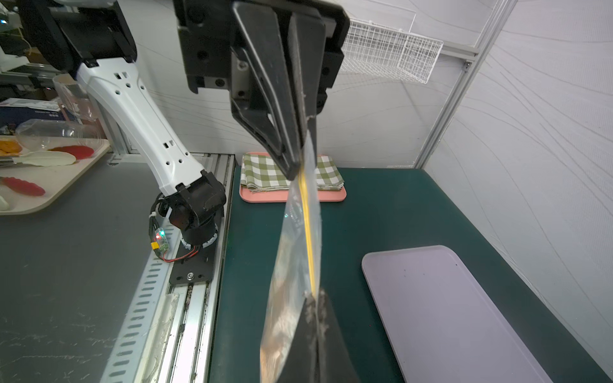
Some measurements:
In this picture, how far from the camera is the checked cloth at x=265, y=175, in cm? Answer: 64.9
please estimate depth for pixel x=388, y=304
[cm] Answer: 44.6
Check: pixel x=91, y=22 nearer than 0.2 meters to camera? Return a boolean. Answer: False
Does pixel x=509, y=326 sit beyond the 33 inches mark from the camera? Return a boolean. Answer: False
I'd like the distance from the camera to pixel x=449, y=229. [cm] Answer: 66.4
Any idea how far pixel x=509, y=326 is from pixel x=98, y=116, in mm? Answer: 1086
